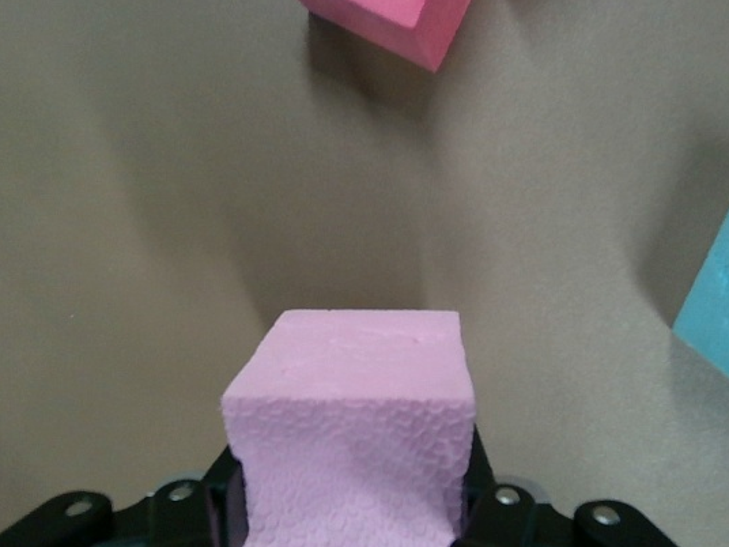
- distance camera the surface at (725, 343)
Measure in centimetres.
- 15.7 cm
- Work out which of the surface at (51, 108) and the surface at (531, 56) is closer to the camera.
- the surface at (531, 56)
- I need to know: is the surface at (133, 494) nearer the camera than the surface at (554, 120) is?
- no
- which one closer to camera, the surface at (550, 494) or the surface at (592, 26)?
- the surface at (592, 26)
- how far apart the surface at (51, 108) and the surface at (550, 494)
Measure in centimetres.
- 28.1 cm
